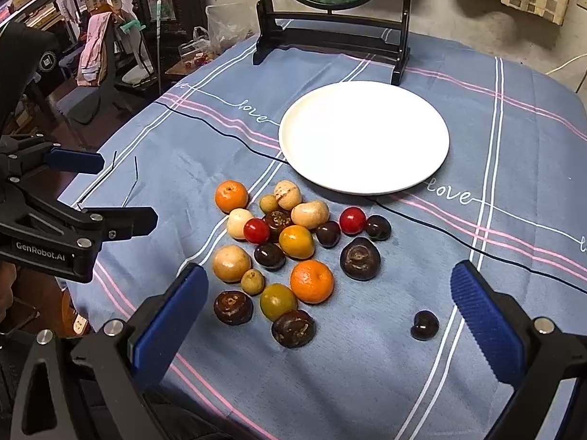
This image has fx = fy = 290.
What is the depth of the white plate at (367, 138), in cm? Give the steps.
Actual size ~ 25.7 cm
Opposite edges: (279, 137), (448, 137)
Apparent size = 448 - 279 = 169 px
Depth = focal length * actual size / apparent size = 290 * 25.7 / 169 = 44.1 cm
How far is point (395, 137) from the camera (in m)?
0.456
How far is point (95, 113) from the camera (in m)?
1.531
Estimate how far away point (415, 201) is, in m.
0.377
